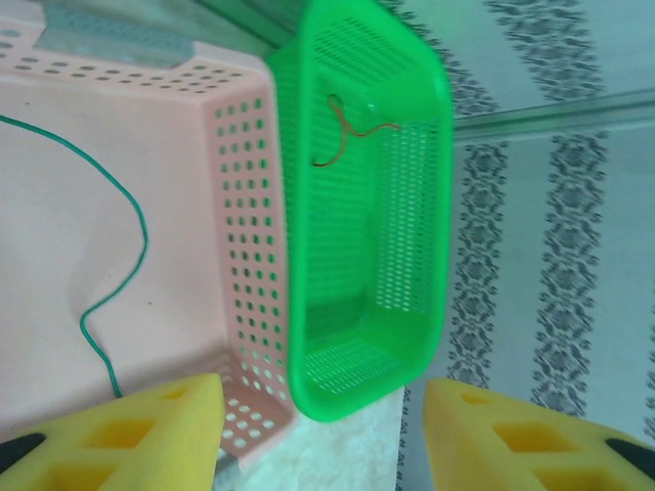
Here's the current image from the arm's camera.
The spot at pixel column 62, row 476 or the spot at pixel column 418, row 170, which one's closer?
the spot at pixel column 62, row 476
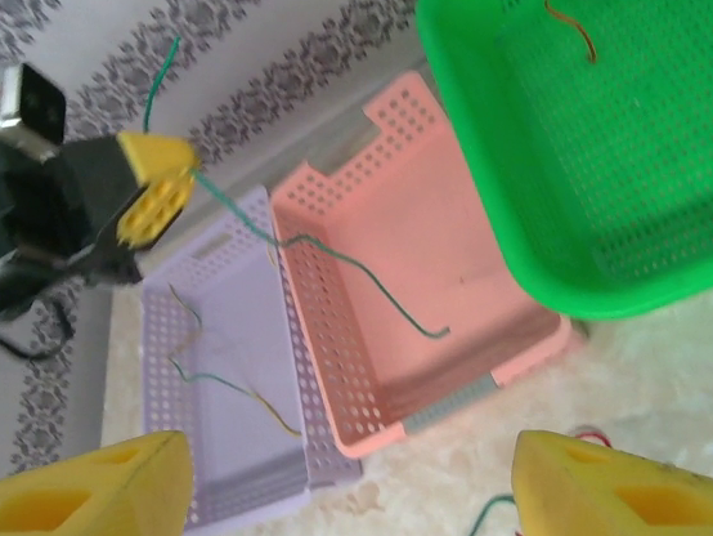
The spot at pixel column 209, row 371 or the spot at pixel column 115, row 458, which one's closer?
the spot at pixel column 115, row 458
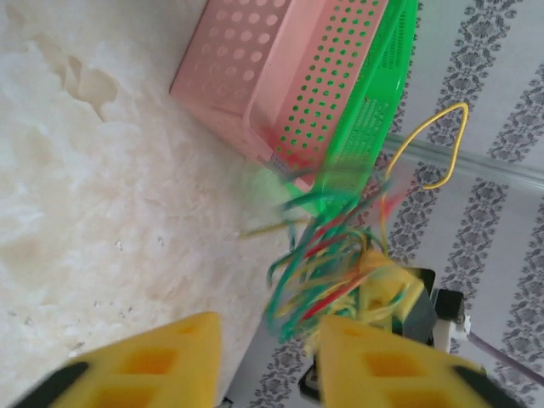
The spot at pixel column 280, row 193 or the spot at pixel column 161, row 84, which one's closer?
the spot at pixel column 161, row 84
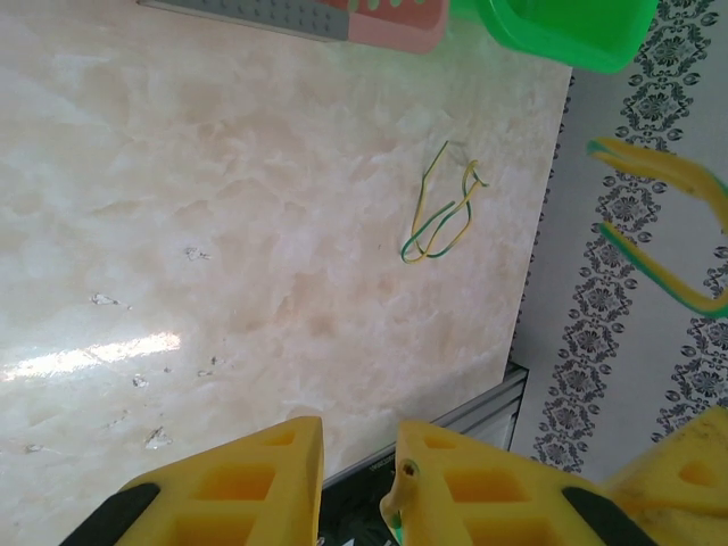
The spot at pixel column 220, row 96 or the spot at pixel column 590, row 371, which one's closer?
the spot at pixel column 220, row 96
